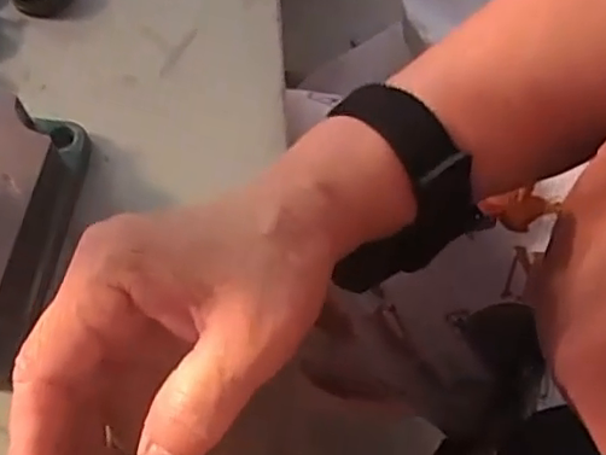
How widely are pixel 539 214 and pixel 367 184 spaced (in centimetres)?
15.4

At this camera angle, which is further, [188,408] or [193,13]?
[193,13]

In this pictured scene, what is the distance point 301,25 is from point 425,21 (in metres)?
0.64

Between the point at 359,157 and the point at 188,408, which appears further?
the point at 359,157

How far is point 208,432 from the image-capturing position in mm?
193

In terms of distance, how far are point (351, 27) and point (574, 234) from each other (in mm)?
1136

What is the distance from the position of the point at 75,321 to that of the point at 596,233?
173 millimetres

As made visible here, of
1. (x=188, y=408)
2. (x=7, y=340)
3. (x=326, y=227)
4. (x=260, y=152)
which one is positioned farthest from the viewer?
(x=260, y=152)

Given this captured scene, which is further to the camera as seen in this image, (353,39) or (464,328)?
(353,39)

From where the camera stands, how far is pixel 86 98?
32.3 cm

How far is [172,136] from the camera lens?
1.049 feet

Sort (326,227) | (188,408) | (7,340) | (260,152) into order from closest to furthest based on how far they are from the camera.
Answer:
(188,408) → (326,227) → (7,340) → (260,152)

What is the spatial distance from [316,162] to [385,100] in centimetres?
3.8

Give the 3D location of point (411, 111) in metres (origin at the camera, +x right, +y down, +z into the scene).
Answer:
(0.037, -0.040, 0.255)

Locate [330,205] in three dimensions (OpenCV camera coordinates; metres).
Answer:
(0.009, -0.007, 0.234)

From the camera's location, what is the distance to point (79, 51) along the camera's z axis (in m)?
0.34

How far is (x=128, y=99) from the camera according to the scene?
0.33m

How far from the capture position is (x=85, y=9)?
1.162 ft

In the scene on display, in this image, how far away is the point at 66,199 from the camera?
0.29 m

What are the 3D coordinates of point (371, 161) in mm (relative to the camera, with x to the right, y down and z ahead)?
(23, -22, 244)

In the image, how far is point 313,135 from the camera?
0.847 ft

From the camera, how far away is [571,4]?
0.891 feet

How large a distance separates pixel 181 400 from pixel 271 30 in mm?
208
